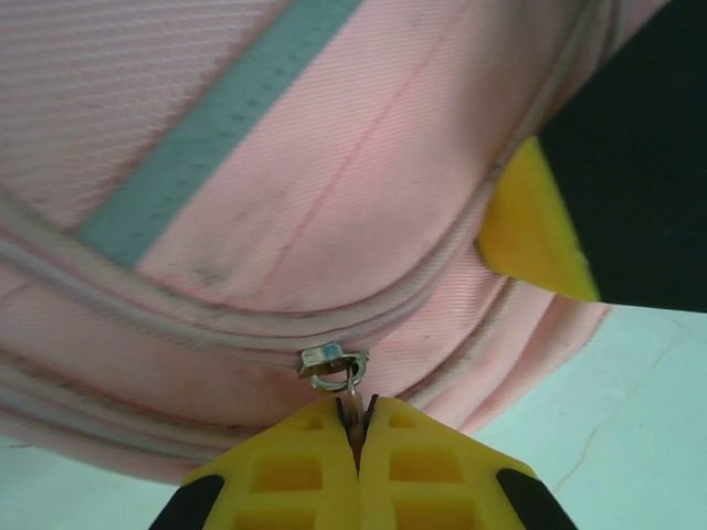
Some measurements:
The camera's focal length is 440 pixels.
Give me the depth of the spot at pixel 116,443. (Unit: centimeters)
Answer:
8.4
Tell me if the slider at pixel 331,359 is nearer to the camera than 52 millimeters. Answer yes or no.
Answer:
no
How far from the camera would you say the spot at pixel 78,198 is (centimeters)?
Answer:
7.3
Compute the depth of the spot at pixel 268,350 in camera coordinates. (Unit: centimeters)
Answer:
9.0
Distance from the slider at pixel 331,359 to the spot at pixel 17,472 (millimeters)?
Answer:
145
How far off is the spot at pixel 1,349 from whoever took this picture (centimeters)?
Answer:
7.6
